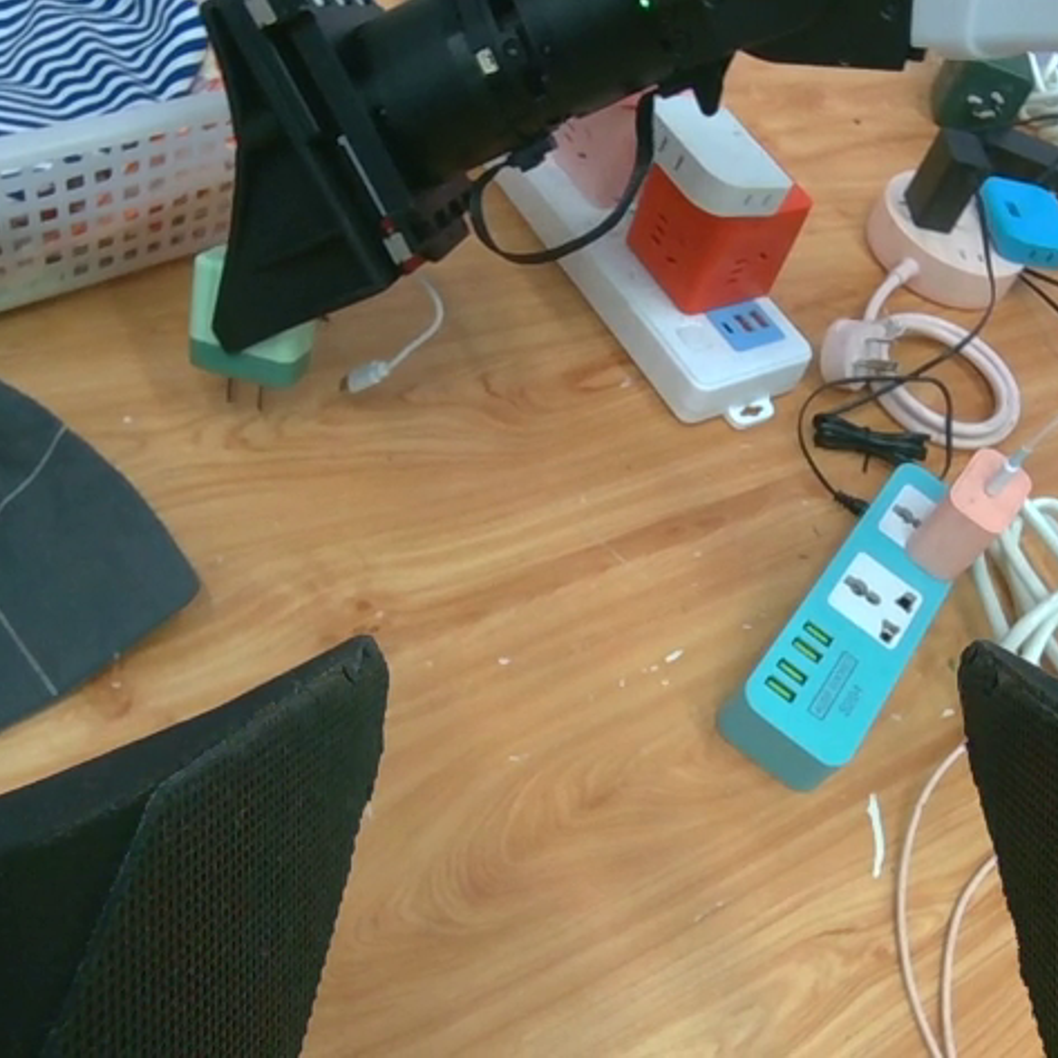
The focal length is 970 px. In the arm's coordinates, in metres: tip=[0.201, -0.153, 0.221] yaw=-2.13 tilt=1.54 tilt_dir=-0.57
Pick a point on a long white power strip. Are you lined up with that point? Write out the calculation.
Long white power strip: pixel (721, 359)
Spot straight below the gripper: (491, 979)
Gap right in the image ≈ 0.069 m
Gap up in the image ≈ 0.278 m
Image right, in the arm's axes = (cos(yaw), sin(yaw)) = (cos(-2.13), sin(-2.13)) = (-0.531, -0.848)
Image up, in the arm's axes = (-sin(yaw), cos(yaw)) = (0.848, -0.531)
Move = gap right * image right + gap up * image up = 0.069 * (-0.531, -0.848) + 0.278 * (0.848, -0.531) = (0.199, -0.206) m
Target = tip + move = (0.201, -0.153) + (0.199, -0.206) = (0.400, -0.359) m
Distance to move = sqrt(0.199^2 + (-0.206)^2) = 0.286 m
Lined up (within 0.02 m)? 0.286 >= 0.02, so no
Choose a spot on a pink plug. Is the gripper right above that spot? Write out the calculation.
Pink plug: pixel (978, 511)
Spot straight below the gripper: (491, 979)
Gap right in the image ≈ 0.162 m
Gap up in the image ≈ 0.171 m
Image right, in the arm's axes = (cos(yaw), sin(yaw)) = (cos(-2.13), sin(-2.13)) = (-0.531, -0.848)
Image up, in the arm's axes = (-sin(yaw), cos(yaw)) = (0.848, -0.531)
Move = gap right * image right + gap up * image up = 0.162 * (-0.531, -0.848) + 0.171 * (0.848, -0.531) = (0.059, -0.228) m
Target = tip + move = (0.201, -0.153) + (0.059, -0.228) = (0.260, -0.381) m
Distance to move = sqrt(0.059^2 + (-0.228)^2) = 0.236 m
Lined up (within 0.02 m)? 0.236 >= 0.02, so no
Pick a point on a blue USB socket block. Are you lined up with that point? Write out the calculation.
Blue USB socket block: pixel (801, 716)
Spot straight below the gripper: (491, 979)
Gap right in the image ≈ 0.100 m
Gap up in the image ≈ 0.095 m
Image right, in the arm's axes = (cos(yaw), sin(yaw)) = (cos(-2.13), sin(-2.13)) = (-0.531, -0.848)
Image up, in the arm's axes = (-sin(yaw), cos(yaw)) = (0.848, -0.531)
Move = gap right * image right + gap up * image up = 0.100 * (-0.531, -0.848) + 0.095 * (0.848, -0.531) = (0.027, -0.135) m
Target = tip + move = (0.201, -0.153) + (0.027, -0.135) = (0.228, -0.288) m
Distance to move = sqrt(0.027^2 + (-0.135)^2) = 0.138 m
Lined up (within 0.02 m)? 0.138 >= 0.02, so no
